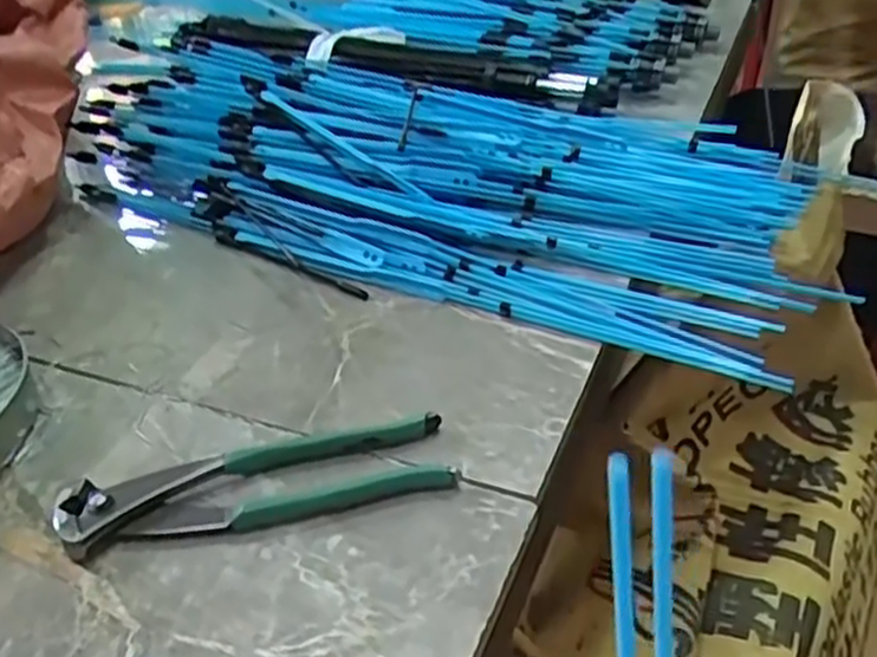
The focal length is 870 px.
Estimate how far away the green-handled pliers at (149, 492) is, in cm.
36.4
